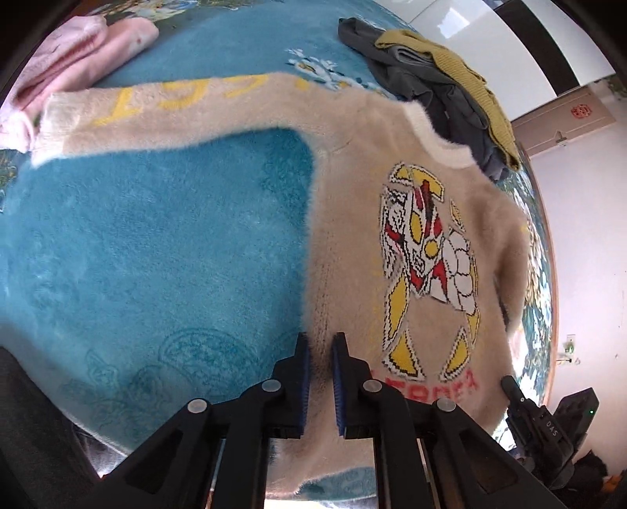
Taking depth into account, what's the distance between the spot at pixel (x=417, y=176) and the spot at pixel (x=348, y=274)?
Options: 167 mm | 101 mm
167 mm

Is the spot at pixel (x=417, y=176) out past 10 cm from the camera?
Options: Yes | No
Yes

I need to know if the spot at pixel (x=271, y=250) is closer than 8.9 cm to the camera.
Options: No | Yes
No

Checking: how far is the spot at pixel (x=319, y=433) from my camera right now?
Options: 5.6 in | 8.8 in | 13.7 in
5.6 in

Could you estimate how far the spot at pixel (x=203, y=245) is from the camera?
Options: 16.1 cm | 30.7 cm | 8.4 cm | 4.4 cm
16.1 cm

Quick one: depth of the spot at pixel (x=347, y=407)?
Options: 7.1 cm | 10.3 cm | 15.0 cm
7.1 cm

